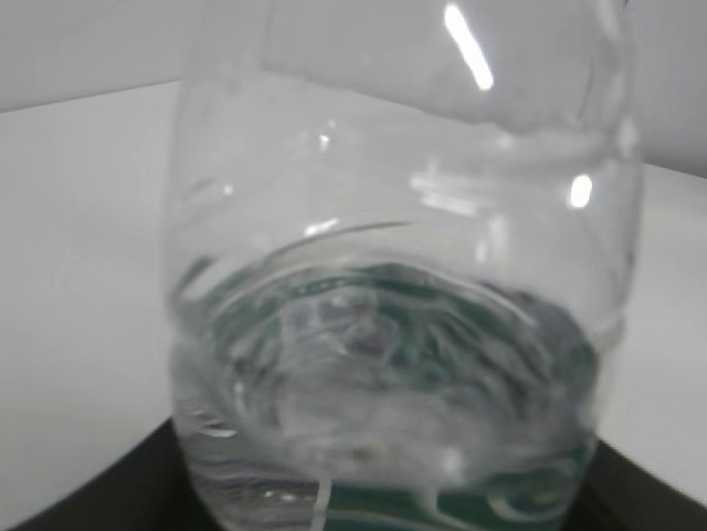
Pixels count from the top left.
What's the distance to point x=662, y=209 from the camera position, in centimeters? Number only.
48.9

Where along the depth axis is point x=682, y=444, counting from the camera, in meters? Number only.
0.217

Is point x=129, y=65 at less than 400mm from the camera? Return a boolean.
false

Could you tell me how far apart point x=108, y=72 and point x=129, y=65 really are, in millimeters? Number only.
27

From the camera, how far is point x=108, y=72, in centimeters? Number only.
50.9

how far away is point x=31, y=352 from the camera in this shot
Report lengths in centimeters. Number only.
20.2

